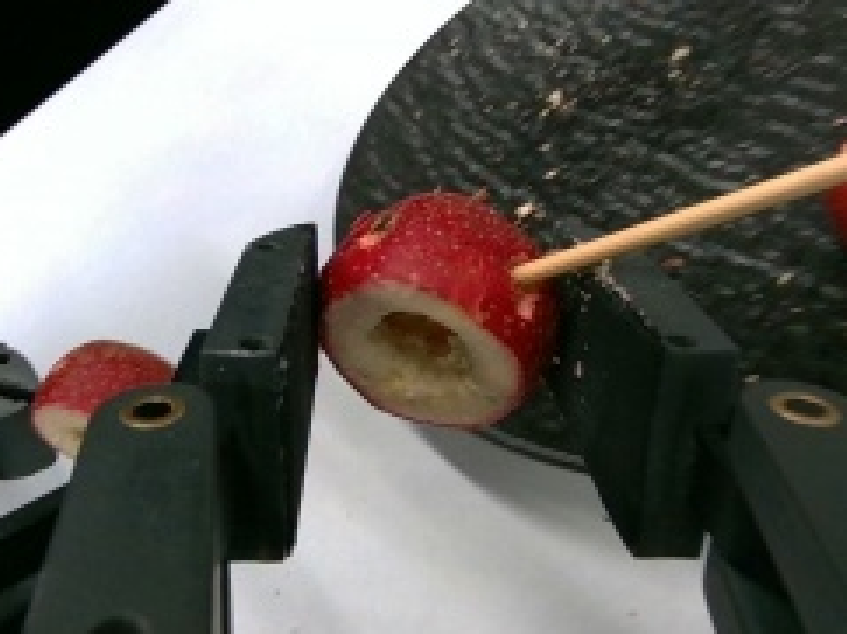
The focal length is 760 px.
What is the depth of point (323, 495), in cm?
19.2
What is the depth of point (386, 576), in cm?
16.9
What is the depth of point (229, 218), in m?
0.301
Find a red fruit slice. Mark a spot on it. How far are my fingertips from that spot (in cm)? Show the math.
Where the fingertips would meet: pixel (439, 307), depth: about 11.2 cm
Red fruit slice: pixel (435, 331), depth: about 9.8 cm
Ahead = object depth - fingertip depth = 9.8 - 11.2 = -1.4 cm
Right of the fingertips: about -0.2 cm
Down from the fingertips: about 0.2 cm
Distance = sqrt(ahead^2 + right^2 + down^2) = sqrt((-1.4)^2 + (-0.2)^2 + 0.2^2) = 1.4 cm
